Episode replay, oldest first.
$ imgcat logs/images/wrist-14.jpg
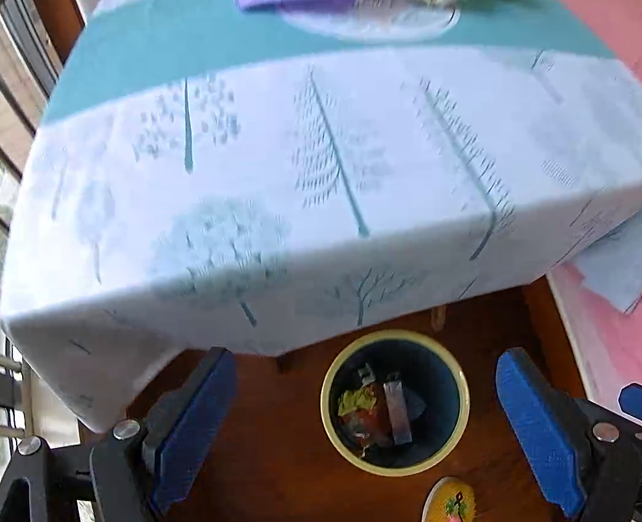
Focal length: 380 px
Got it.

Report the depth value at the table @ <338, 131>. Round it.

0.25m.

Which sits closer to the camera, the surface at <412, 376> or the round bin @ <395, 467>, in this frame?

The round bin @ <395, 467>.

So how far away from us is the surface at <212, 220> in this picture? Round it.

0.22m.

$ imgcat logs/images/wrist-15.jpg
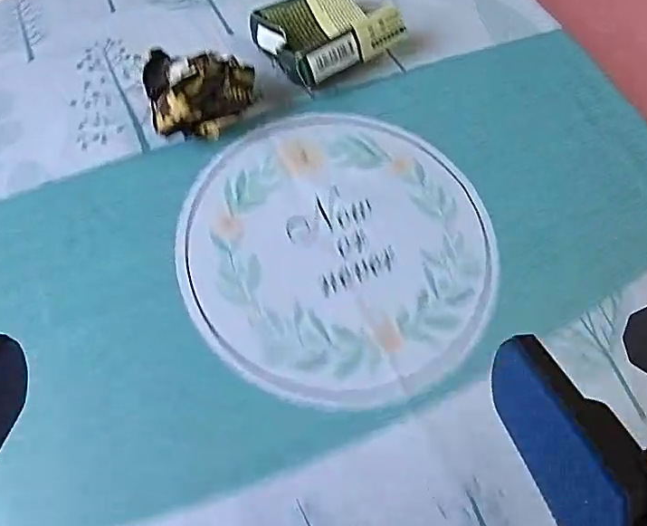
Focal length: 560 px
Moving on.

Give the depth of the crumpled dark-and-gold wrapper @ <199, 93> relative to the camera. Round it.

0.33m.

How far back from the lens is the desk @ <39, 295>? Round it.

0.31m.

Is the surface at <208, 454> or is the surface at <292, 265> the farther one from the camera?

The surface at <292, 265>.

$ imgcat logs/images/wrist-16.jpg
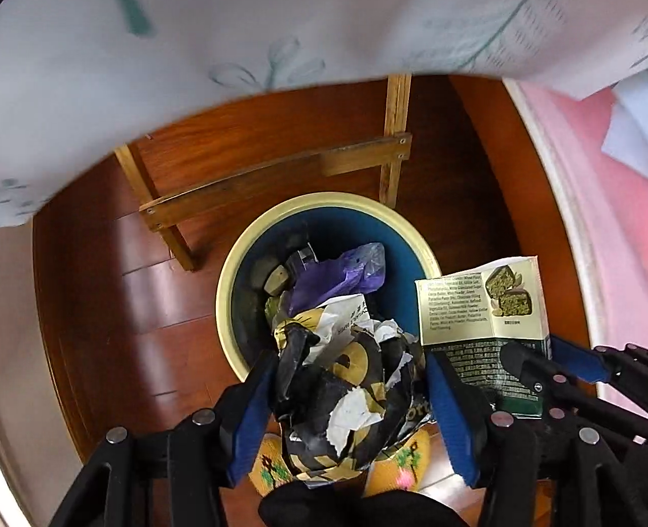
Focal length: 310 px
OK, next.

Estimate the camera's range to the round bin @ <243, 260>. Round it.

0.31m.

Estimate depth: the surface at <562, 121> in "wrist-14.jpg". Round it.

0.26m.

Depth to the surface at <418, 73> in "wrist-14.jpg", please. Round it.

0.28m.

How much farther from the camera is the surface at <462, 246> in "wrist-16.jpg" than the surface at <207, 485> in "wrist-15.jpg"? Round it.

0.30m.

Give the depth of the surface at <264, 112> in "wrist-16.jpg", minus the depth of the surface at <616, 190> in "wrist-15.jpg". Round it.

0.20m.

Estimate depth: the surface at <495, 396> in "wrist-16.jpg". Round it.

0.15m.

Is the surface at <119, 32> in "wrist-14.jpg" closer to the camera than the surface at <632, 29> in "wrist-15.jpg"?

Yes.

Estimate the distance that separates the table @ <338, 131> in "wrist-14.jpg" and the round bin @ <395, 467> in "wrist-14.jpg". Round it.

0.50m.

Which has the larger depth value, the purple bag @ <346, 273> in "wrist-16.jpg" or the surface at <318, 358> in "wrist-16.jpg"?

The purple bag @ <346, 273> in "wrist-16.jpg".

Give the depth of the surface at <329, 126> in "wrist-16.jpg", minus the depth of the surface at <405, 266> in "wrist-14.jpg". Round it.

0.35m.

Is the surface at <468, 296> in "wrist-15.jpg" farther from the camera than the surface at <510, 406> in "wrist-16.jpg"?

Yes.

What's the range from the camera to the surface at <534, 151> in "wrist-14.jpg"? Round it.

0.24m.

